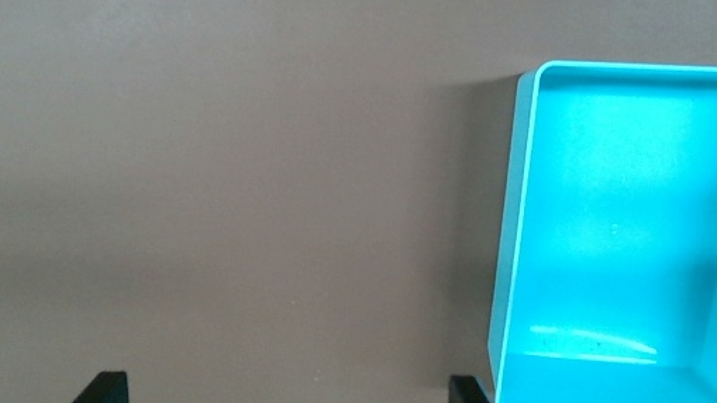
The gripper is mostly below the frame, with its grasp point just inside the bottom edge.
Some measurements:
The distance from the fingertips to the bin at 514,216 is 36.2 centimetres.
